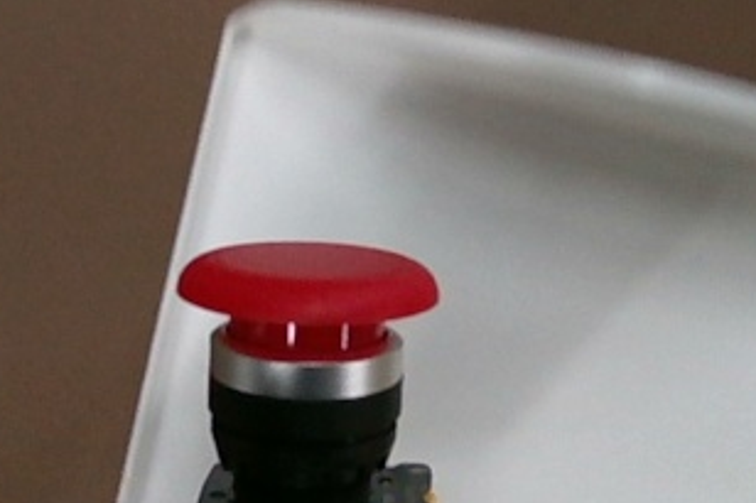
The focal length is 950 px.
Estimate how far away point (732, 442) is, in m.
0.231
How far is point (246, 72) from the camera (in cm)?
20.9
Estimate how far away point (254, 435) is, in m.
0.135
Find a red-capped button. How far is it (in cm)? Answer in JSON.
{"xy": [303, 300], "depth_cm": 13.0}
